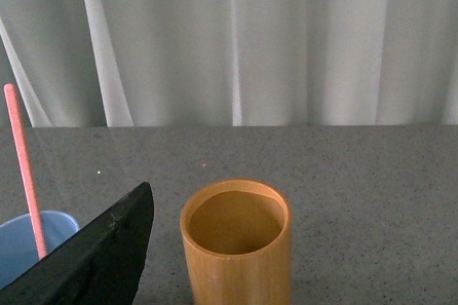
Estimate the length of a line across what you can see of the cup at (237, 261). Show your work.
Physical span ≈ 7.5 cm
Opposite edges: (186, 261), (290, 261)
Apparent span = 290 − 186 = 104 px
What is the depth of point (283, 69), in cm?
59.9
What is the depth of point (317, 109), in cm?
65.0
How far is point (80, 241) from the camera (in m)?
0.08
